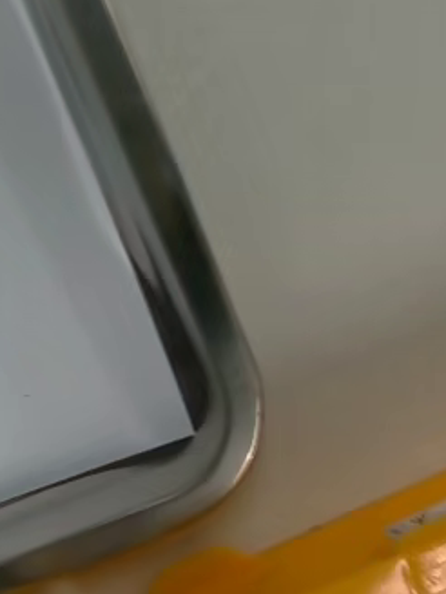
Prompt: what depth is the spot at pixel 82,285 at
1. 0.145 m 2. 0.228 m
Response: 2

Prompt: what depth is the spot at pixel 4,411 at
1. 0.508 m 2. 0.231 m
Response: 2

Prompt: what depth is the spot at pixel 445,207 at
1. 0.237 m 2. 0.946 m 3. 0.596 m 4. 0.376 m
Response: 1

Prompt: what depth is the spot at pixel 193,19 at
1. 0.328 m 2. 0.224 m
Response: 2

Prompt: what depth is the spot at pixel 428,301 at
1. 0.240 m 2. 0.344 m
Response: 1

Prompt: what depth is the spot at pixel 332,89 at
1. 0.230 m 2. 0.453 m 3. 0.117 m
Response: 1

